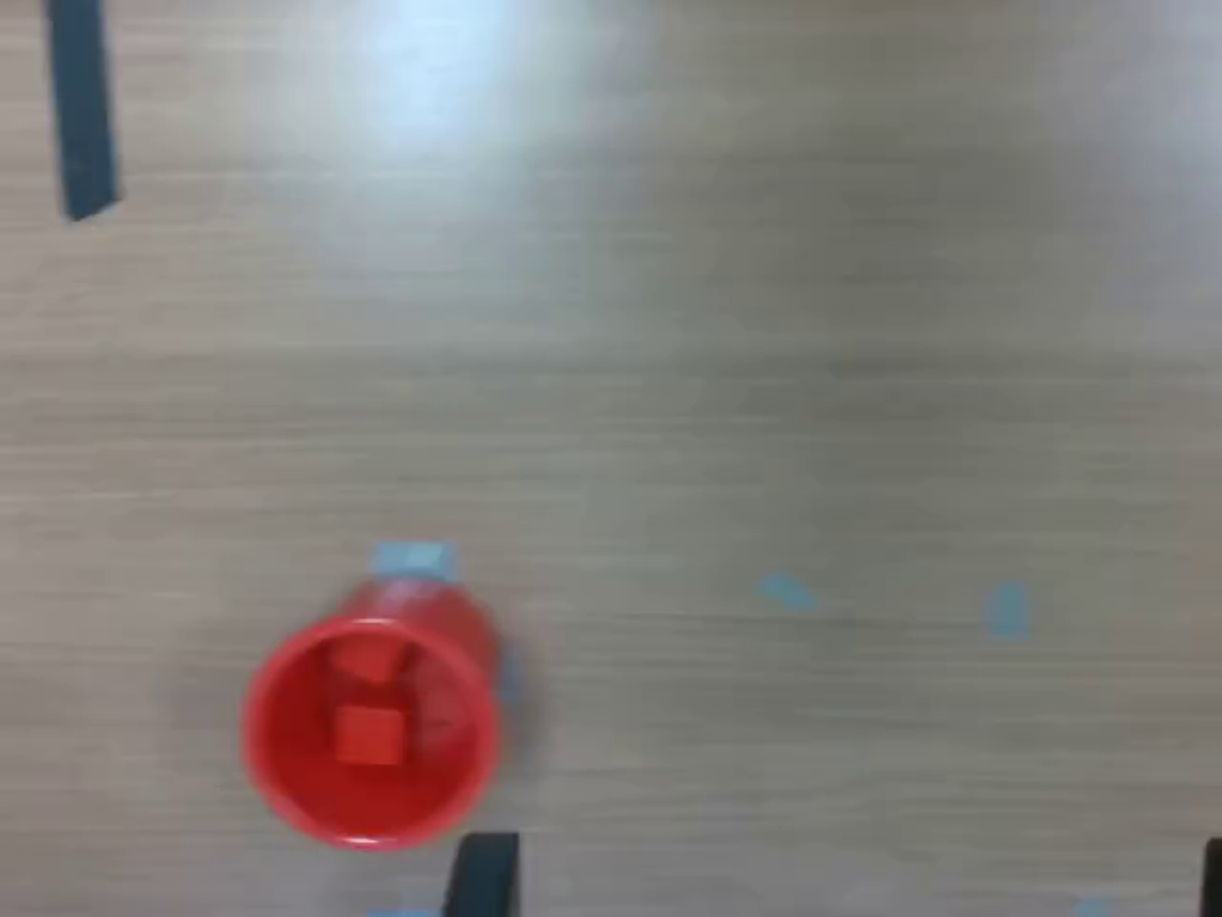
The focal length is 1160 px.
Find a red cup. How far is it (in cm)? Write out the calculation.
Pixel: (371, 730)
Edges: (372, 581), (372, 847)
Size in pixels = 847 − 581 = 266 px
True size ≈ 10.5 cm
Distance = focal length × true size / size in pixels = 1160 × 10.5 / 266 = 45.8 cm
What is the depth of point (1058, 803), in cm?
51.8
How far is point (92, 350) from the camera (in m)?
0.477
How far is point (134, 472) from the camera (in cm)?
48.9
